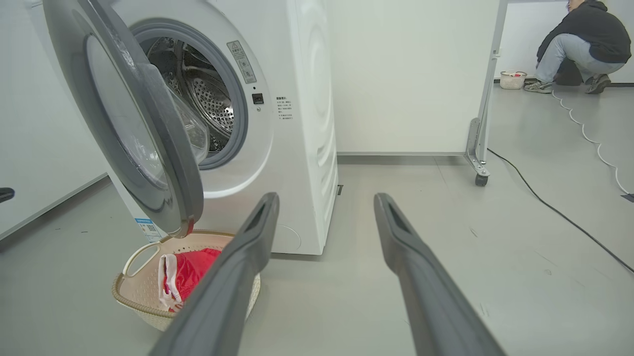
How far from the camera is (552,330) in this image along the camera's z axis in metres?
0.445

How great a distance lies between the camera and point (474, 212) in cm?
78.3

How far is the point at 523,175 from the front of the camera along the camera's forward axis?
3.039 ft

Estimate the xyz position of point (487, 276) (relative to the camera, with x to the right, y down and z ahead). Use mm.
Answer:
(414, 245, 572)

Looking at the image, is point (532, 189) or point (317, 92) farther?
point (532, 189)

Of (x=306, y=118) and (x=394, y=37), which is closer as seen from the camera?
(x=306, y=118)

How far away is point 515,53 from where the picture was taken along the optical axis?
222.3cm

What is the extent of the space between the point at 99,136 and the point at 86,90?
10.2 cm

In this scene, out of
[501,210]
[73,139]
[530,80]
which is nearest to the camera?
[501,210]

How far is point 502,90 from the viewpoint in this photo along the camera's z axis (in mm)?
2089

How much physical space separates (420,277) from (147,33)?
59.1cm

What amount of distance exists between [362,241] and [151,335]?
565 millimetres

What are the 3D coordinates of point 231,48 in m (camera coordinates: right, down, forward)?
(-0.154, -0.233, 0.446)

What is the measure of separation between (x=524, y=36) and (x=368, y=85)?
2.271m

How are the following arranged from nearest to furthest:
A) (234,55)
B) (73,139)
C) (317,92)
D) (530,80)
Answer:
(234,55)
(317,92)
(73,139)
(530,80)

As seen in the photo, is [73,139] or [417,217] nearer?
[417,217]

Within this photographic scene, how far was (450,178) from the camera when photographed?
0.979 meters

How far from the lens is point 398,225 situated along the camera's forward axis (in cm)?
9.0

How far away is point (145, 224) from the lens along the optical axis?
726mm

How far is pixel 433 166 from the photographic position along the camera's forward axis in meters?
1.086

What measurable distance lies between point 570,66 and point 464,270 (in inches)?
95.66

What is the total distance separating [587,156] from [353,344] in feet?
4.187

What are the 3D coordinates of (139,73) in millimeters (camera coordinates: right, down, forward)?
(-200, -115, 272)
